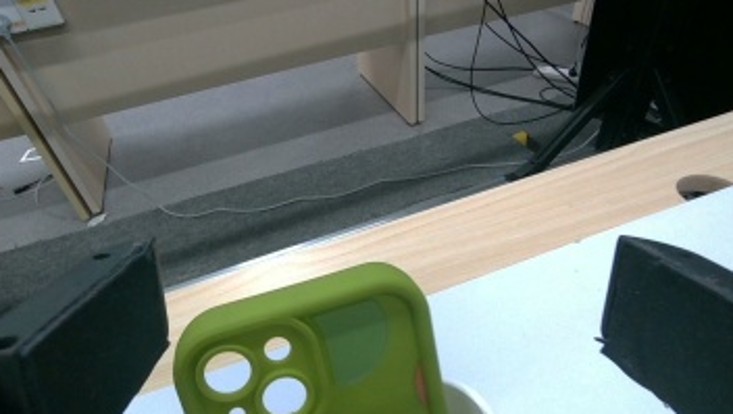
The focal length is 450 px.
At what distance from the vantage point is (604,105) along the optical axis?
133.8 centimetres

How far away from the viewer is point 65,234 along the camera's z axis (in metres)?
1.414

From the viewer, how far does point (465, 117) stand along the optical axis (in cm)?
176.1

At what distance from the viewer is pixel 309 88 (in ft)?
6.831

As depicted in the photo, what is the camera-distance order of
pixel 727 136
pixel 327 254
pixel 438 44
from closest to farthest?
1. pixel 327 254
2. pixel 727 136
3. pixel 438 44

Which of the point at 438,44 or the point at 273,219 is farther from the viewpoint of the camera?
the point at 438,44

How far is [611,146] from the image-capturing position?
1429mm

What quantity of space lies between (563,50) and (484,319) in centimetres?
210.4

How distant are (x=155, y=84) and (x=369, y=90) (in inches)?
37.48

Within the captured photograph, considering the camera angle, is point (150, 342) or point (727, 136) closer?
point (150, 342)

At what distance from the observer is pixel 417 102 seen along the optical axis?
169.5 centimetres

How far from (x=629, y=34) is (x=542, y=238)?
3.743 feet

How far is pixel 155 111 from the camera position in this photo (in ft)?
6.688

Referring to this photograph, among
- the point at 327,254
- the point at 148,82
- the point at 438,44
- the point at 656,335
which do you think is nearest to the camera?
the point at 656,335

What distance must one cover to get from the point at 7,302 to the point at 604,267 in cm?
149.9

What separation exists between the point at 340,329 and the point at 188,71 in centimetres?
139.3

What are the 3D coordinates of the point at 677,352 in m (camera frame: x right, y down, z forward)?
(0.051, 0.024, 0.076)

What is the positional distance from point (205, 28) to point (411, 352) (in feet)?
4.489

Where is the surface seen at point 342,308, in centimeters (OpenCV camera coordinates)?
(-0.7, 2.9, 13.0)

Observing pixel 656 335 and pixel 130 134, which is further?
pixel 130 134

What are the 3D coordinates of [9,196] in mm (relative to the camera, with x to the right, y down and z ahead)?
(-1313, -39, 1593)

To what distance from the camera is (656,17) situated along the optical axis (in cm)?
115.7

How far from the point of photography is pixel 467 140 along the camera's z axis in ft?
5.372
